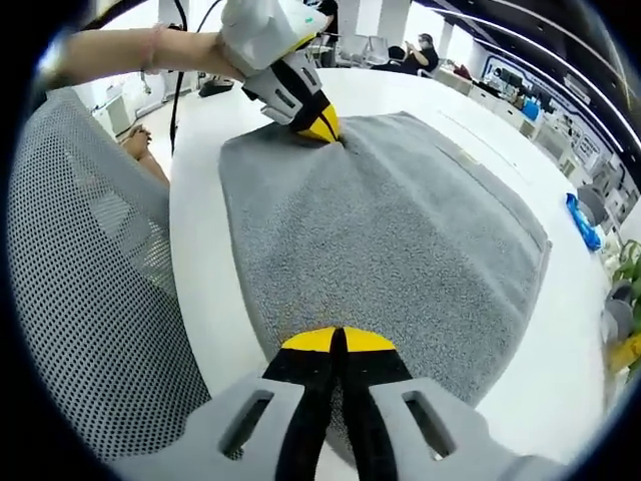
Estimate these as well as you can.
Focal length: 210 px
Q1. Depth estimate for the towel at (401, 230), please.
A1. about 16.7 centimetres

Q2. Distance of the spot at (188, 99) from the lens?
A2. about 39.1 centimetres

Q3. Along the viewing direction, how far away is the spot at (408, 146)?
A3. about 25.9 centimetres

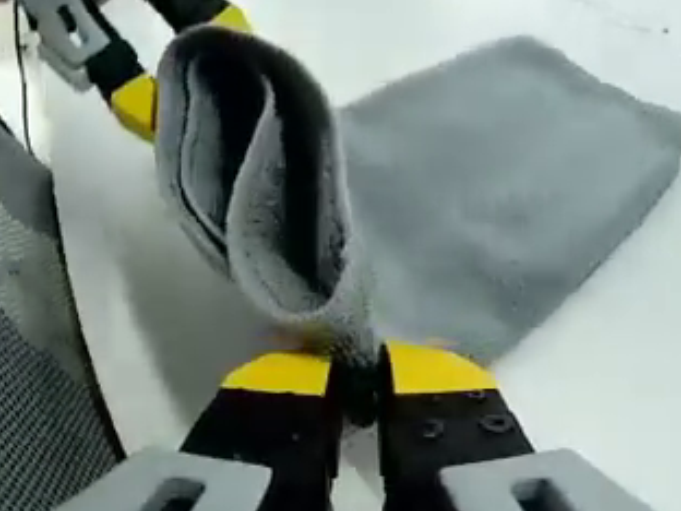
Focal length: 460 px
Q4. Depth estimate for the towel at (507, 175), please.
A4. about 25.8 centimetres

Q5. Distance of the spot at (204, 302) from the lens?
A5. about 22.2 centimetres

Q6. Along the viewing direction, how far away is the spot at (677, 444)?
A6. about 15.4 centimetres

